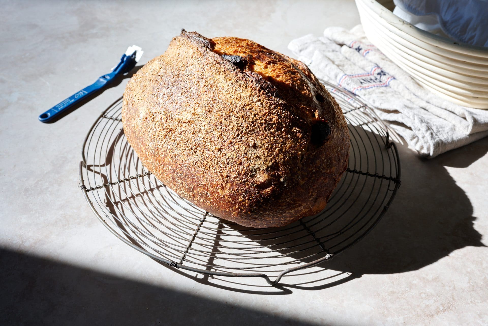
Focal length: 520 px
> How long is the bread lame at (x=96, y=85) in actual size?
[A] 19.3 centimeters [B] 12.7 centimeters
B
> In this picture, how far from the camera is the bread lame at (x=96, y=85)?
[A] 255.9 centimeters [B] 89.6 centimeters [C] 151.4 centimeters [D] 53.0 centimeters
D
